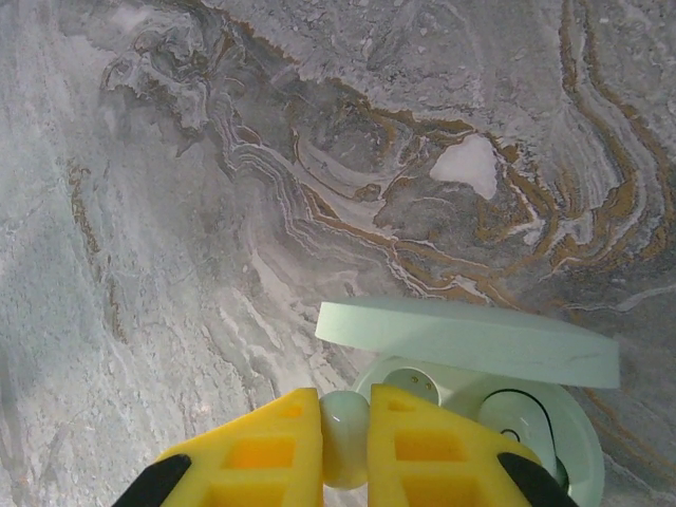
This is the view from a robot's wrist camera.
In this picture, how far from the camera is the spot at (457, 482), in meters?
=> 0.06 m
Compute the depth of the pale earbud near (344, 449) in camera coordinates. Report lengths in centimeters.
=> 8 cm
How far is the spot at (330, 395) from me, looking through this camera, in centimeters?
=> 9 cm
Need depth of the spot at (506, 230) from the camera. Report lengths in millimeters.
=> 118 mm
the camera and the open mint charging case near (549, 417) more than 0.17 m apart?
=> no
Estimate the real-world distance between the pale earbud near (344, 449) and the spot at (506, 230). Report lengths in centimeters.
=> 7 cm
